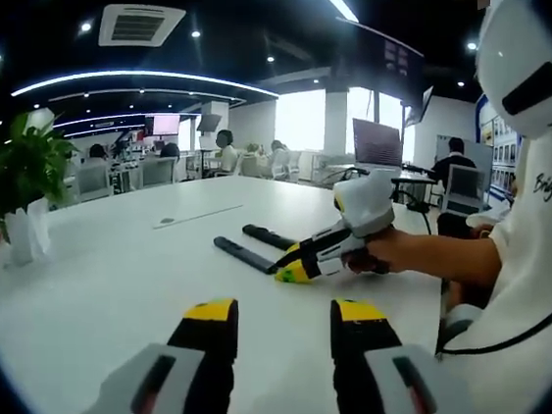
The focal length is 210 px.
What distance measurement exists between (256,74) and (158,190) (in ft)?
14.24

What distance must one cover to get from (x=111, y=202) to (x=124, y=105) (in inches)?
255.34

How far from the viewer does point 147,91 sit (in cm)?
408.8

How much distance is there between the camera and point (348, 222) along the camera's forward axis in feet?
0.83

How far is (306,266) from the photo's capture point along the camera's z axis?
0.858 ft

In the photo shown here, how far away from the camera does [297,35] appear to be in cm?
246.0

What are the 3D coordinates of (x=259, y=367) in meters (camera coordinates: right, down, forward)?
(-0.016, 0.146, 0.146)

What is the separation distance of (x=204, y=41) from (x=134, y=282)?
3734mm

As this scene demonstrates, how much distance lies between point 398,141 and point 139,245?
4.022ft

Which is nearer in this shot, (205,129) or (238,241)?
(238,241)

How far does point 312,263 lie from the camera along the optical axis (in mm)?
260

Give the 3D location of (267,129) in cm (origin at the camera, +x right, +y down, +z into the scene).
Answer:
(-25.5, -220.6, 554.5)

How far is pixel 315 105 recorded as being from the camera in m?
4.71

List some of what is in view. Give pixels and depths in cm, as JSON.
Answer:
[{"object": "laptop", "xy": [376, 141], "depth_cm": 90.6}, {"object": "pointer", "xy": [244, 254], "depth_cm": 33.4}, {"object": "remote", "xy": [269, 236], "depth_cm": 40.2}]

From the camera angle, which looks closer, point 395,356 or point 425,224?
point 395,356

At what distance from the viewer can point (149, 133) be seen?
9.169 feet

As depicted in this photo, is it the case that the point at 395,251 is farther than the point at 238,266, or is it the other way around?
the point at 238,266

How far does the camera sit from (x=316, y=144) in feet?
15.96
